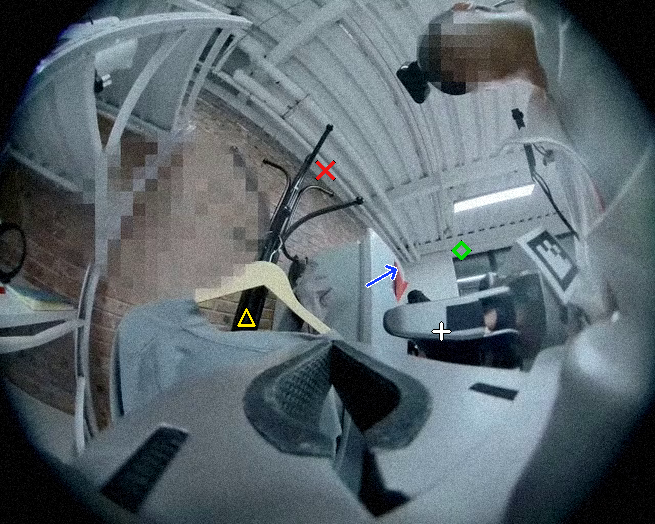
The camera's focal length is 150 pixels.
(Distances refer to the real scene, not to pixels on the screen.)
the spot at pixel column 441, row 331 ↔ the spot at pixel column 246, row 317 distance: 0.33m.
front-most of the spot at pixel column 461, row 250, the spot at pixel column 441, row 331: The spot at pixel column 441, row 331.
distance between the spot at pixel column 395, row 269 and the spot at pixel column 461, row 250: 3.20m.
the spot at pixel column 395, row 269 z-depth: 0.67m.
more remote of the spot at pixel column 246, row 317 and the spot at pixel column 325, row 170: The spot at pixel column 325, row 170.
